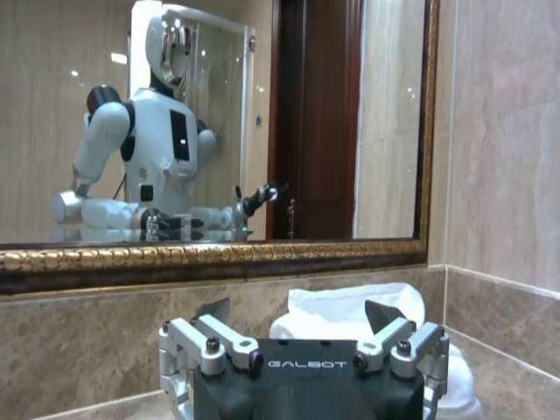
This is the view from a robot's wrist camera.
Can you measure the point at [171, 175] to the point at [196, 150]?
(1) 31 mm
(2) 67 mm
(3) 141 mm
(3)

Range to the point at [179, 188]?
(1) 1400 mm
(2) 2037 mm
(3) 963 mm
(3)

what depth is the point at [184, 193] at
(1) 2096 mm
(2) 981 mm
(2)

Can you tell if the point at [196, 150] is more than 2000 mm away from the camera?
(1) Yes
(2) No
(2)

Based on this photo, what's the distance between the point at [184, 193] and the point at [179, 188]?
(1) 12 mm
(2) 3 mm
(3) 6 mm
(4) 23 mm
(4)

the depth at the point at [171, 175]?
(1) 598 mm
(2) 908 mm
(2)

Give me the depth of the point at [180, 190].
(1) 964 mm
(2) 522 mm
(1)

